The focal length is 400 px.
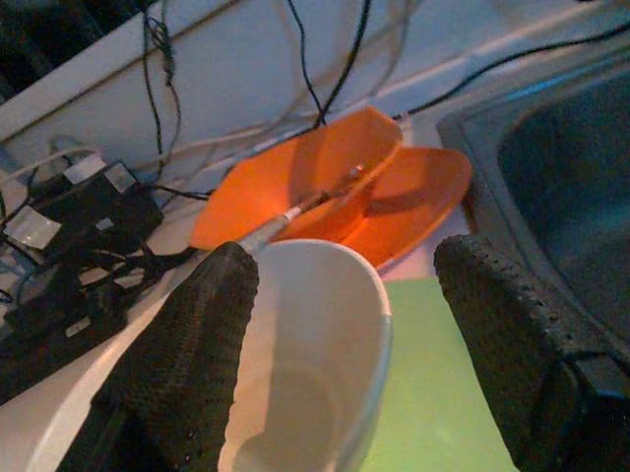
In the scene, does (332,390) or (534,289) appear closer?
(534,289)

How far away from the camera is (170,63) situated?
424 millimetres

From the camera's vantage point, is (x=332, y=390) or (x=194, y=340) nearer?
(x=194, y=340)

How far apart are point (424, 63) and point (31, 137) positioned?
1.887ft

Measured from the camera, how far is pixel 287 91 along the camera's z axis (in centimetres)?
47.7

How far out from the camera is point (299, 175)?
1.295 ft

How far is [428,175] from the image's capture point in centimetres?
33.5

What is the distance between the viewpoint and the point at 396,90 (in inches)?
18.58

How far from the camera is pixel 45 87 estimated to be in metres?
0.526

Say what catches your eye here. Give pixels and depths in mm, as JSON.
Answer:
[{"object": "white bowl", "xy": [315, 365], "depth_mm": 205}]

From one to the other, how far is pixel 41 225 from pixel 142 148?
0.165 m

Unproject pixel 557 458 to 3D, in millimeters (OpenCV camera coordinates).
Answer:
(37, 33, 60)

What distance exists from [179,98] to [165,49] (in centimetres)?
10.0

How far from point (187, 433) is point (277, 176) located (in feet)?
1.147

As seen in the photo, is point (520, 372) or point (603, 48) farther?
point (603, 48)

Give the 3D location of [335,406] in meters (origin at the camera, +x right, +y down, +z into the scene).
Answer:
(0.009, 0.081, 0.192)

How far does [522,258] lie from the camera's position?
238mm

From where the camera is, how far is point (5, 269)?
1.909ft
